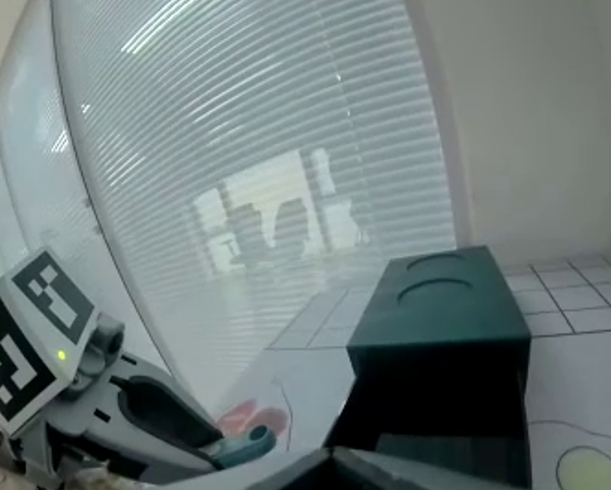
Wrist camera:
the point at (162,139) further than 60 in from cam No.
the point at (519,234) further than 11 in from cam Yes.
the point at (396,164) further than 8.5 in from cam Yes.
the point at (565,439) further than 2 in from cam Yes.
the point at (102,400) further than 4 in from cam Yes.
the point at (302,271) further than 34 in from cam No.
